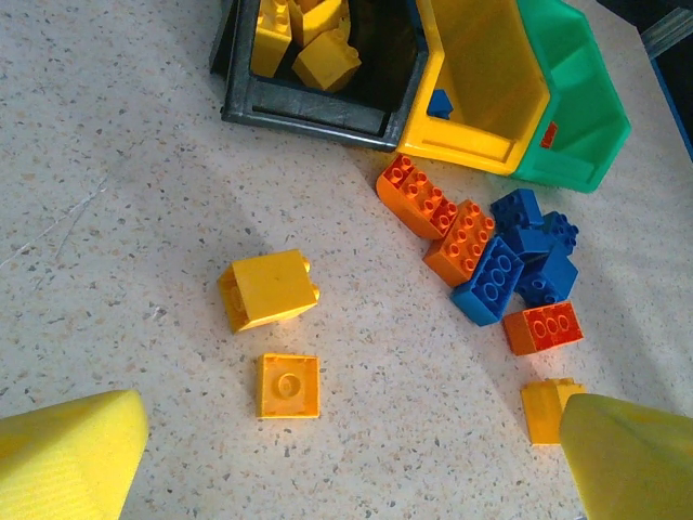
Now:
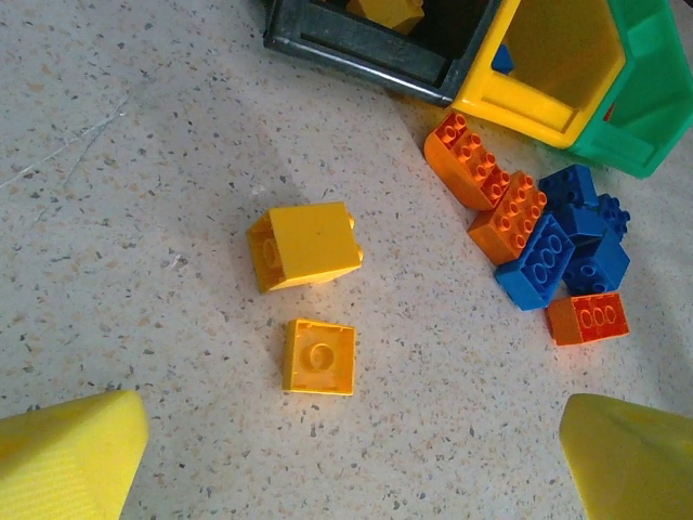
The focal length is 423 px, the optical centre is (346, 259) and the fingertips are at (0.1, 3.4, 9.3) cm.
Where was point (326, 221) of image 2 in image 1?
[283, 267]
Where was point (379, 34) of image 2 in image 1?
[322, 98]
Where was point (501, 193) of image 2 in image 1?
[450, 222]
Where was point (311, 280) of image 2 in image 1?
[275, 318]
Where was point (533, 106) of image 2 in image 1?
[472, 142]
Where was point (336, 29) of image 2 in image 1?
[283, 99]
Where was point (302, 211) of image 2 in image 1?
[261, 261]
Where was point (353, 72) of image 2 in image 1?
[303, 132]
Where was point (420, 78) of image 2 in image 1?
[364, 130]
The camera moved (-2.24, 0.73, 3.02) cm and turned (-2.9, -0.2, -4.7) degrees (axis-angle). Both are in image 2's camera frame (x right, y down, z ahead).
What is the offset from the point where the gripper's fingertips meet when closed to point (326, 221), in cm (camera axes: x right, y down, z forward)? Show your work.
Match in image 1: (283, 267)
Lens distortion: small
Corrected for the turn = (283, 267) rotated by (2.9, 0.2, 4.7) degrees = (285, 240)
Disparity in x = 285 − 326 = -41 px
Pixels from centre = 285 − 346 = -61 px
Depth = (focal length × move right − pixels from centre × move ahead) / disparity = (423 × (-2.24) − (-61) × 3.02) / (-41) = (-947.52 − (-184.22)) / (-41) = -763.3 / (-41) = 18.6 cm
Right of the camera = (x − centre x) × depth / focal length = (326 − 346) × 18.6 / 423 = -0.9 cm
Down from the camera = (y − centre y) × depth / focal length = (221 − 259) × 18.6 / 423 = -1.7 cm
From the fingertips = (right, down, depth) − fingertips = (-0.9, -1.7, 18.6) − (0.1, 3.4, 9.3) = (-1.0, -5.1, 9.3) cm
Between the fingers? no
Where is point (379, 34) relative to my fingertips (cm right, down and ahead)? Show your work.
Match in image 1: (322, 98)
Lens distortion: small
Corrected for the turn = (322, 98) rotated by (2.9, 0.2, 4.7) degrees = (337, 72)
Disparity in x = 337 − 379 = -42 px
Pixels from centre = 337 − 346 = -9 px
Depth = (focal length × move right − pixels from centre × move ahead) / disparity = (423 × (-2.24) − (-9) × 3.02) / (-42) = (-947.52 − (-27.18)) / (-42) = -920.34 / (-42) = 21.9 cm
Right of the camera ≈ 1.7 cm
Down from the camera ≈ -11.8 cm
From the fingertips = (right, down, depth) − fingertips = (1.7, -11.8, 21.9) − (0.1, 3.4, 9.3) = (1.6, -15.2, 12.6) cm
Between the fingers? no
